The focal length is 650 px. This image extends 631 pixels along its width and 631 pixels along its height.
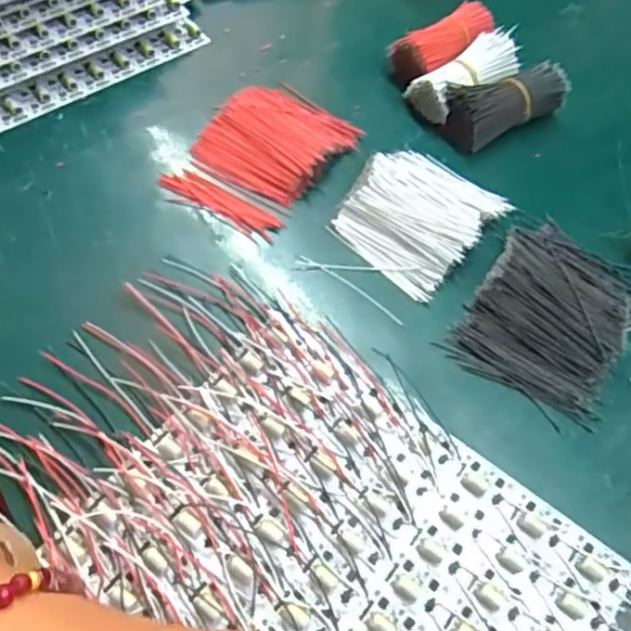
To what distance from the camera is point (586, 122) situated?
1.710 ft

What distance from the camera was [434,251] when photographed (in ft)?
1.404

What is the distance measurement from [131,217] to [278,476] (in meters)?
0.206

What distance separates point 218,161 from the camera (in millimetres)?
469

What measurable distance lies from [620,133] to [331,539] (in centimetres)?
38.5

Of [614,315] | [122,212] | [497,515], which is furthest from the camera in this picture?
[122,212]

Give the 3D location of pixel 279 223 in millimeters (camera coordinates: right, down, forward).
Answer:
(-25, -64, 450)

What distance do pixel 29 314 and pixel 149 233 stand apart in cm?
9.2

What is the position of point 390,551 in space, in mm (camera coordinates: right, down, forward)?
(39, 122, 338)

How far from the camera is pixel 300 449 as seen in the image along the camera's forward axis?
1.190 ft

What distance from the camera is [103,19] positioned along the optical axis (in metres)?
0.504

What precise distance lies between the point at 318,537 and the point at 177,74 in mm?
380

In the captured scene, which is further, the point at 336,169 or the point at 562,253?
the point at 336,169

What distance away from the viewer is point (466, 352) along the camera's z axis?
1.331ft

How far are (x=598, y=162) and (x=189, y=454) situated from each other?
1.237ft

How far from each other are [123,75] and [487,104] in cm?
28.0

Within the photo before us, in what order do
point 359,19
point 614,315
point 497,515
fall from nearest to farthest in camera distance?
point 497,515, point 614,315, point 359,19

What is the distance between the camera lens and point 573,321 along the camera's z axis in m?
0.402

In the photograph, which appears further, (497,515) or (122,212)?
(122,212)

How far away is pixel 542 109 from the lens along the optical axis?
1.633 feet

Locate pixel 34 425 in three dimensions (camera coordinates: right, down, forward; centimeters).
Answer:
(-15.4, 6.0, 35.8)

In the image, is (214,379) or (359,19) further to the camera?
(359,19)

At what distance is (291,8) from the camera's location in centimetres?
58.0
